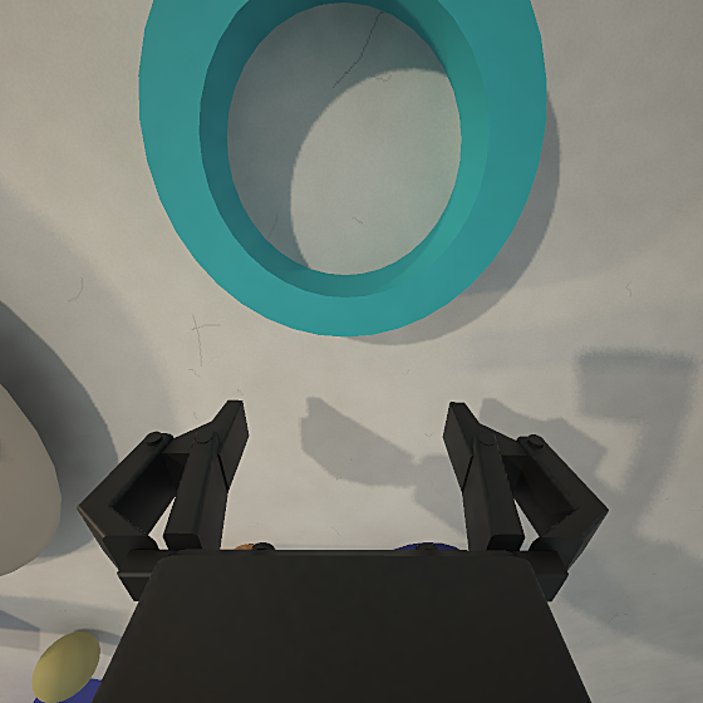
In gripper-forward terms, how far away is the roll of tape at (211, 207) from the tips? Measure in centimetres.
About 0.7 centimetres.
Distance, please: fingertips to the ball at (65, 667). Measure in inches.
About 12.2 inches.
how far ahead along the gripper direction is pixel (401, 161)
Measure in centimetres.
About 3.2 centimetres.
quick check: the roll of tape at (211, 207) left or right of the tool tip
Left.
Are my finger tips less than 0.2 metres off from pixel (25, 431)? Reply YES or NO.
YES.
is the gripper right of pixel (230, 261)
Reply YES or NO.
YES.
